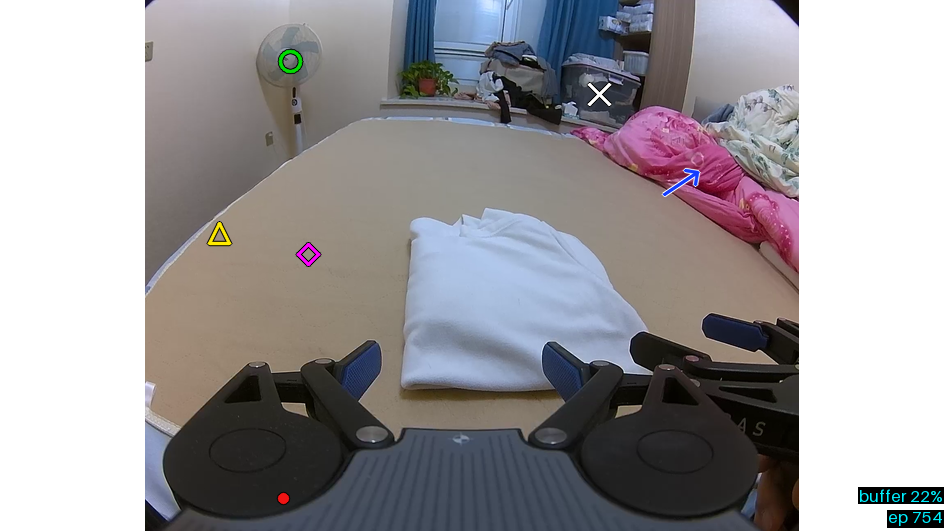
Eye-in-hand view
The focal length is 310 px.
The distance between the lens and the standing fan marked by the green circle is 1.30m.
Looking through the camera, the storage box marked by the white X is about 1.80m away.
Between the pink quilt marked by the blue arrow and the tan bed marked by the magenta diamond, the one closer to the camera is the tan bed.
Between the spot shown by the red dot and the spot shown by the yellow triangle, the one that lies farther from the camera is the spot shown by the yellow triangle.
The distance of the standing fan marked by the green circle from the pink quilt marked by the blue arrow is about 2.17m.
